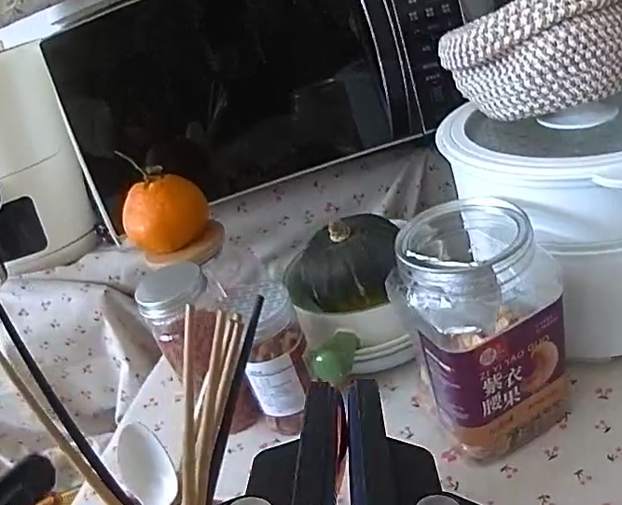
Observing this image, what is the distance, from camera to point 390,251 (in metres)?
0.489

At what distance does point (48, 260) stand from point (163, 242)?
26.1 cm

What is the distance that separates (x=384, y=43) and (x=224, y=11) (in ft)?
0.557

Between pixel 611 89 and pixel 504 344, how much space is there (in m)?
0.201

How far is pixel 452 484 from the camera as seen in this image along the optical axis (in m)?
0.369

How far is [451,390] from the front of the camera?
347 millimetres

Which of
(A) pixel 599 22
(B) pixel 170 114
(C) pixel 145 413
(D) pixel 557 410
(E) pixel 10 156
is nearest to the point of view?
(A) pixel 599 22

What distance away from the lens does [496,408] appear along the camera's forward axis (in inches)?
13.80

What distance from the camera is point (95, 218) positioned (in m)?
0.724

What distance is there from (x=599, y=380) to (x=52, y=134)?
0.653 meters

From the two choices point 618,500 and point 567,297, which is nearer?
point 618,500

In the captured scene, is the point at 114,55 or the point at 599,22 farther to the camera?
the point at 114,55

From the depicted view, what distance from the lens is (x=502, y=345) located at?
12.97 inches

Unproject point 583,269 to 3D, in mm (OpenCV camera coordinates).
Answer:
(187, 12, 364)

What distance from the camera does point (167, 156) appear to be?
1.970 feet

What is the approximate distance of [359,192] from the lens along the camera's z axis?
2.257 feet

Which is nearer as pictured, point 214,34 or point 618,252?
point 618,252

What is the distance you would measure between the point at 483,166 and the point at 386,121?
0.257 m

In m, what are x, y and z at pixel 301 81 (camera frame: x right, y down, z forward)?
(-0.011, -0.180, 0.588)

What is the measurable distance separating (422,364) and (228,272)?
7.76 inches

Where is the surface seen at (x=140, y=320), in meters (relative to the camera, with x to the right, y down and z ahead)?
(-0.210, 0.084, 0.682)

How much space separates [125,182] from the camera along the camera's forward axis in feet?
1.974

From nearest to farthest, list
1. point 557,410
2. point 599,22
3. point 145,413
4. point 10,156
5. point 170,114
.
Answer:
point 599,22, point 557,410, point 145,413, point 170,114, point 10,156
